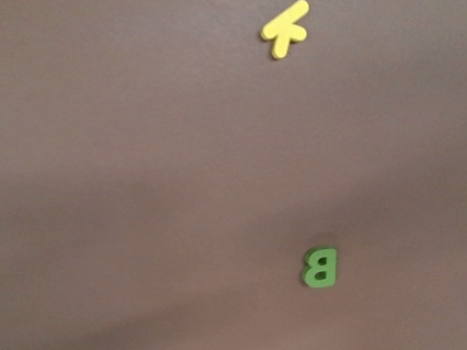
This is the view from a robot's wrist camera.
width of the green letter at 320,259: 0.024 meters
